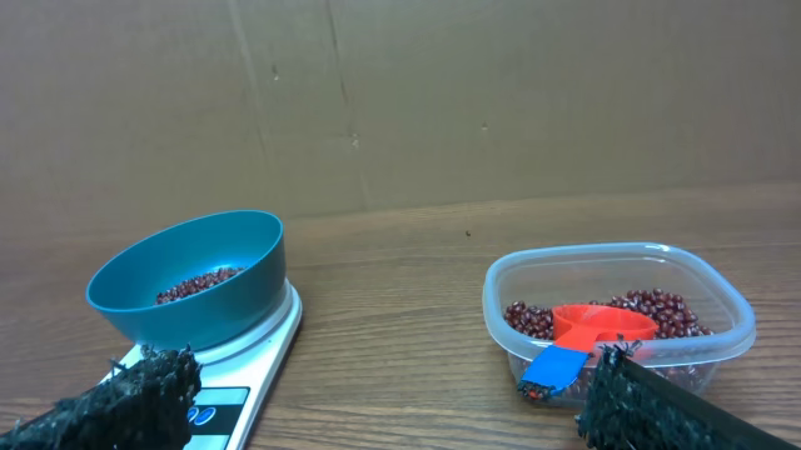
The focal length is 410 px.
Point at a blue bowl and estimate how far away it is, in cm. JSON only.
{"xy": [234, 238], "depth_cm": 44.0}
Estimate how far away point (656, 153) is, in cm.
55.0
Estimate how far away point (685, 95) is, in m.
0.515
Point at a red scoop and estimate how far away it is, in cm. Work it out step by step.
Pixel: (618, 320)
Edges: (555, 328), (657, 328)
Apparent span = 657 - 555 = 102 px
Physical span ~ 6.4 cm
Distance = focal length * physical span / apparent span = 410 * 6.4 / 102 = 25.7 cm
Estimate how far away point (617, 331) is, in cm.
25.3
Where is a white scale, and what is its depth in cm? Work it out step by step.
Pixel: (240, 363)
Edges: (204, 350), (273, 382)
Apparent span = sqrt((273 - 204)**2 + (382 - 350)**2) = 76 px
Physical span ~ 6.4 cm
Distance = focal length * physical span / apparent span = 410 * 6.4 / 76 = 34.5 cm
